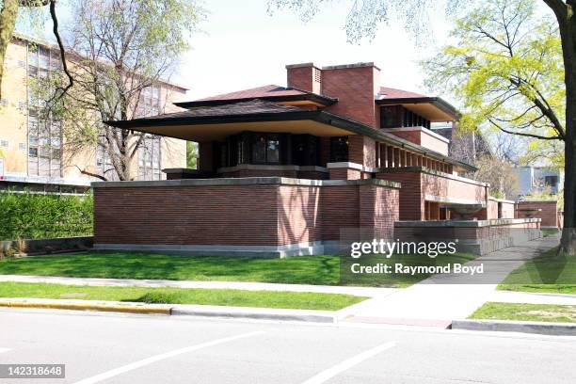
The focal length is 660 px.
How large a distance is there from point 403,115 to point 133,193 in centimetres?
1984

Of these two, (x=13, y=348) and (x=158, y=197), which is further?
(x=158, y=197)

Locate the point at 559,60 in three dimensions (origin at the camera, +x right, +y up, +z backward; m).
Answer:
(12.58, 6.08, -30.73)

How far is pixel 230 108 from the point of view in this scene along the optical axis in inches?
1106

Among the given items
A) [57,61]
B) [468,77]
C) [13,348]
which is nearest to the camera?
[13,348]

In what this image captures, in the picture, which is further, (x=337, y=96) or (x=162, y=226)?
(x=337, y=96)

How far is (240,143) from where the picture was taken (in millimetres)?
29000

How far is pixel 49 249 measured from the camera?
25.0 meters

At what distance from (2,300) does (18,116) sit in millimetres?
48930

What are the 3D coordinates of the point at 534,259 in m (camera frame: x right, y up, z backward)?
(8.29, -2.27, -22.34)

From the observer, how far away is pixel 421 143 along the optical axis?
39.1 metres

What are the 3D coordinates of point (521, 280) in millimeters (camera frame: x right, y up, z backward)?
(5940, -2235, -16844)

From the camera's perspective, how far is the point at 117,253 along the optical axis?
23109 mm

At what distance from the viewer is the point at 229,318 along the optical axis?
12.3m

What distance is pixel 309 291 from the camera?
15062 mm

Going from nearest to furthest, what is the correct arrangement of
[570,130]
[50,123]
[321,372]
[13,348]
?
[321,372]
[13,348]
[570,130]
[50,123]

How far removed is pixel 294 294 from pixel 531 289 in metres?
5.39

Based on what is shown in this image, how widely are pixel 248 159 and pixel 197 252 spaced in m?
6.59

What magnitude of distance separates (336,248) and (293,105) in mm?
11250

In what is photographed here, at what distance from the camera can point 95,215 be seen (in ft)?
80.0

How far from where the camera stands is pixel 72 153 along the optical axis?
40188mm

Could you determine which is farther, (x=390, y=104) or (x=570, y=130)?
(x=390, y=104)

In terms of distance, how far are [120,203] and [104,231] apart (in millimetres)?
1206
